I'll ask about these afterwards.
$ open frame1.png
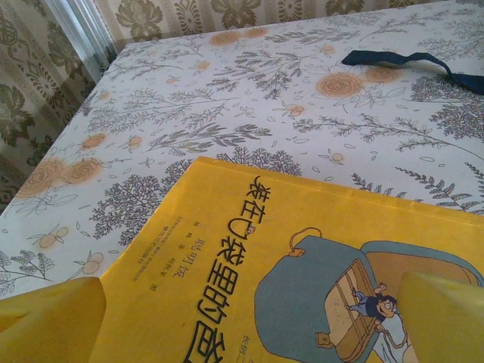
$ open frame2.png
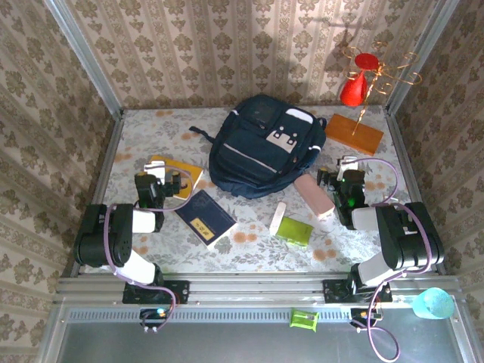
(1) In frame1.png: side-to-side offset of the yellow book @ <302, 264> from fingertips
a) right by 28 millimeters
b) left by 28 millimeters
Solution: a
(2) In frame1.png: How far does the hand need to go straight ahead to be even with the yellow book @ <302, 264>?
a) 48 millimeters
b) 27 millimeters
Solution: a
